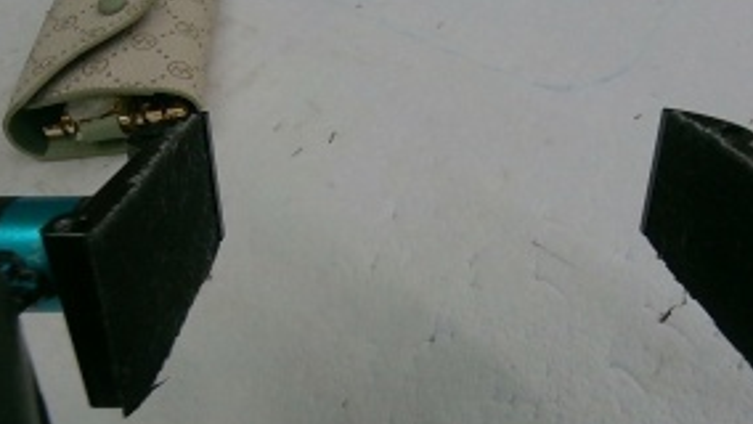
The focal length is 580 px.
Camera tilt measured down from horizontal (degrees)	52°
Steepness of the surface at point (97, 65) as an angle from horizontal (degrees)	4°
